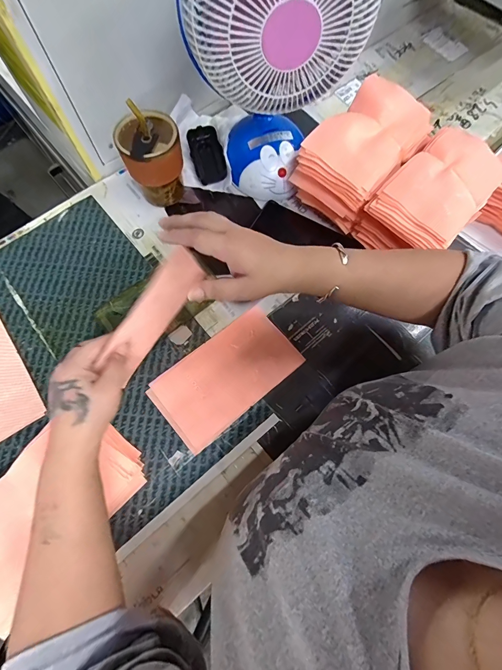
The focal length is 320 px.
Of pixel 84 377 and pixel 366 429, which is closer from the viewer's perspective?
pixel 366 429

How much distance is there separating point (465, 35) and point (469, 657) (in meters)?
1.181

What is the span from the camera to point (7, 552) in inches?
13.32

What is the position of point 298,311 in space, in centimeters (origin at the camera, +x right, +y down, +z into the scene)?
(7.1, -3.5, 47.8)

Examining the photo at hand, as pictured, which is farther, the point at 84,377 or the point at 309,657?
the point at 84,377

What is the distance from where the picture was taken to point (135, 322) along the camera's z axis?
0.355 meters

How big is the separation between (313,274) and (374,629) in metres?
0.273

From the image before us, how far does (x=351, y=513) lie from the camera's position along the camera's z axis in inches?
9.42

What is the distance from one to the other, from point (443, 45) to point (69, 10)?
2.772 ft

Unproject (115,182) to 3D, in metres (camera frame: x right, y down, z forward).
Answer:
(-0.234, -0.263, 0.549)

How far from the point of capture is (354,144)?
1.478ft

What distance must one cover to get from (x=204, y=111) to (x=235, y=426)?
1.831ft

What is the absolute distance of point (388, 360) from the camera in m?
0.455

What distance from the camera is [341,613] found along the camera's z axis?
184 millimetres

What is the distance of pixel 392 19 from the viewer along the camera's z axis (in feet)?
2.841

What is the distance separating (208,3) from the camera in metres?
0.307

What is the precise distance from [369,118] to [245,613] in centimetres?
58.1

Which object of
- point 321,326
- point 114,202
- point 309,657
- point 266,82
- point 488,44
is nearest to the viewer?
point 309,657

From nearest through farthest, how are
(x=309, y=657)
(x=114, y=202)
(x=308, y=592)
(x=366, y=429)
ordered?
(x=309, y=657), (x=308, y=592), (x=366, y=429), (x=114, y=202)

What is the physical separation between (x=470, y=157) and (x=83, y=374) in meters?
0.557

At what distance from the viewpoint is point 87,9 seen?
1.521 feet

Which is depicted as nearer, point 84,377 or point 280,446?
point 84,377

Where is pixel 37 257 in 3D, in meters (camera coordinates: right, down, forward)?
(-0.336, -0.122, 0.503)
